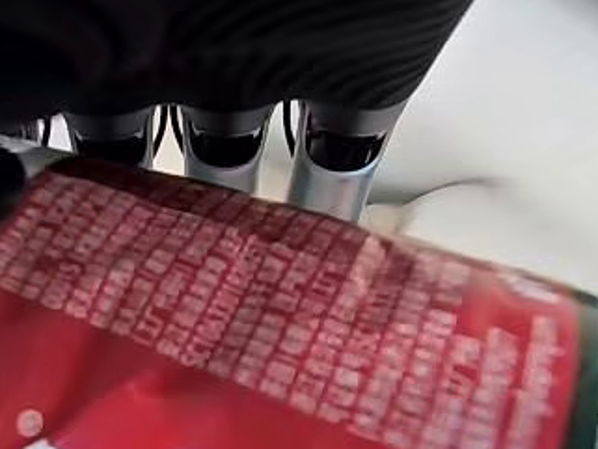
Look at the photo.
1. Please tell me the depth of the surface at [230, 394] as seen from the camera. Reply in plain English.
About 0.072 m from the camera.
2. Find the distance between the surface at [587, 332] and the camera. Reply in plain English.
Its depth is about 0.084 m.
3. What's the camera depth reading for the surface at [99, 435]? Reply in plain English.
That's 0.067 m.
